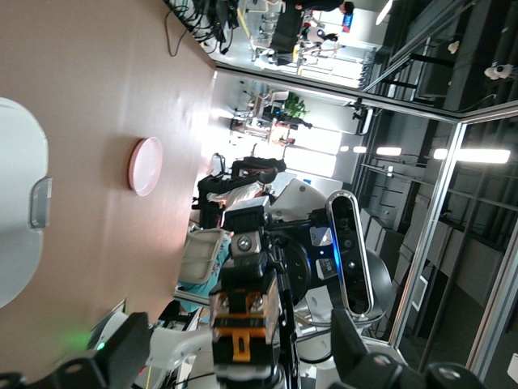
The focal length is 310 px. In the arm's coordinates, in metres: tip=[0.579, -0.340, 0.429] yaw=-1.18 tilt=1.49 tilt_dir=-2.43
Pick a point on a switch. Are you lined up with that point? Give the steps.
Switch: at (241, 320)
Going straight down, the gripper lands at: (241, 316)
Error right in the image ≈ 0.003 m
Error up in the image ≈ 0.031 m
Image right, in the arm's axes = (cos(yaw), sin(yaw)) = (cos(-1.18), sin(-1.18)) = (0.381, -0.925)
Image up, in the arm's axes = (-sin(yaw), cos(yaw)) = (0.925, 0.381)
Move = error right × image right + error up × image up = 0.003 × (0.381, -0.925) + 0.031 × (0.925, 0.381) = (0.030, 0.009) m
Target = tip + move = (0.579, -0.340) + (0.030, 0.009) = (0.609, -0.331) m
Distance to move = √(0.030² + 0.009²) = 0.031 m
Lined up (within 0.02 m)? 0.031 ≥ 0.02, so no
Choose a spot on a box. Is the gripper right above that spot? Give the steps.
Box: at (16, 211)
Going straight down, the gripper lands at: (241, 316)
Error right in the image ≈ 0.030 m, ignoring height (the point only appears left of the landing spot because of the viewpoint)
Error up in the image ≈ -0.163 m, ignoring height (the point only appears above the landing spot because of the viewpoint)
Image right, in the arm's axes = (cos(yaw), sin(yaw)) = (cos(-1.18), sin(-1.18)) = (0.381, -0.925)
Image up, in the arm's axes = (-sin(yaw), cos(yaw)) = (0.925, 0.381)
Move = error right × image right + error up × image up = 0.030 × (0.381, -0.925) + (-0.163) × (0.925, 0.381) = (-0.139, -0.090) m
Target = tip + move = (0.579, -0.340) + (-0.139, -0.090) = (0.440, -0.430) m
Distance to move = √((-0.139)² + (-0.090)²) = 0.166 m
Lined up (within 0.02 m)? 0.166 ≥ 0.02, so no
